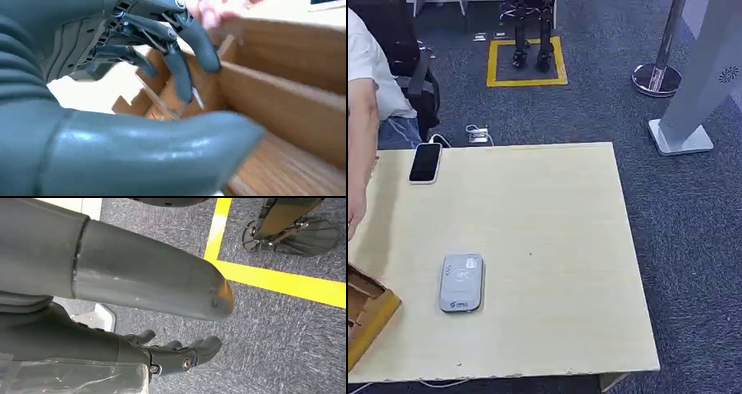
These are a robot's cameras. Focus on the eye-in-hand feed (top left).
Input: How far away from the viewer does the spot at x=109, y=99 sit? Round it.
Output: 42 centimeters
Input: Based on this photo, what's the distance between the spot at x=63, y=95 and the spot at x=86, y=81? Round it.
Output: 9 centimeters
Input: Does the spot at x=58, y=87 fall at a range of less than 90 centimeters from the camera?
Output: yes
